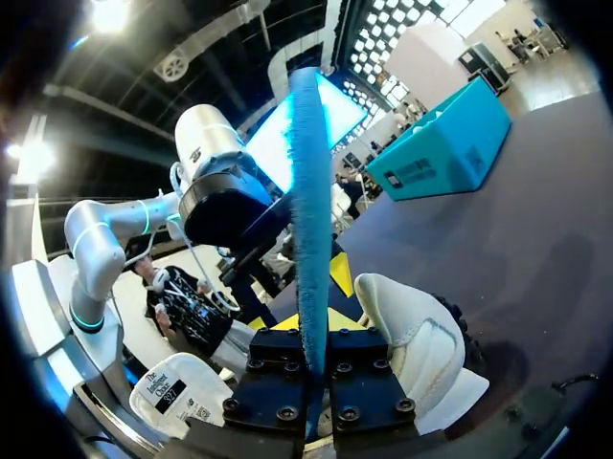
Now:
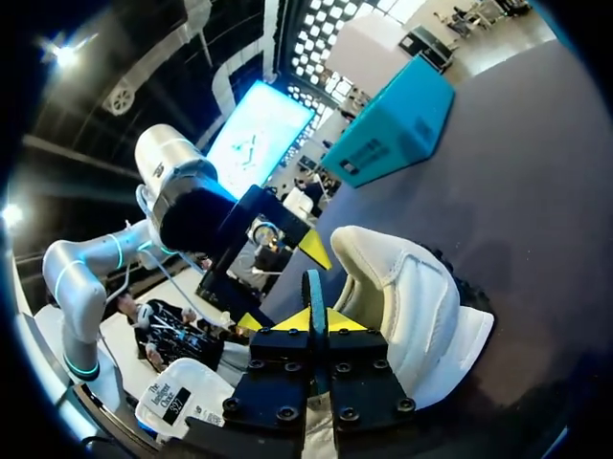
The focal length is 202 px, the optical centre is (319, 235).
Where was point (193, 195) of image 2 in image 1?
[226, 195]
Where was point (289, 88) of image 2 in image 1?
[345, 83]
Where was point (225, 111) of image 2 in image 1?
[278, 95]
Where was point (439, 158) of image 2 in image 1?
[485, 192]
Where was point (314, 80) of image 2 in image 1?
[371, 80]
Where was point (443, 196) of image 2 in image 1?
[482, 238]
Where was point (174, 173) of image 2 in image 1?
[211, 162]
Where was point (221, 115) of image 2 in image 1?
[274, 98]
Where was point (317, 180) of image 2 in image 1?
[359, 179]
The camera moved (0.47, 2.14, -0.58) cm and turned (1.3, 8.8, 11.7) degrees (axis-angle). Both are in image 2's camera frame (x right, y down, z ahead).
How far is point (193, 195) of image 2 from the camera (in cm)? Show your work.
In image 1: (226, 195)
Lens distortion: too large to triangulate
Depth by eye ≈ 14.1 cm
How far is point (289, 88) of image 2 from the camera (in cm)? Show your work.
In image 1: (345, 83)
Lens distortion: too large to triangulate
Depth by eye ≈ 577.6 cm
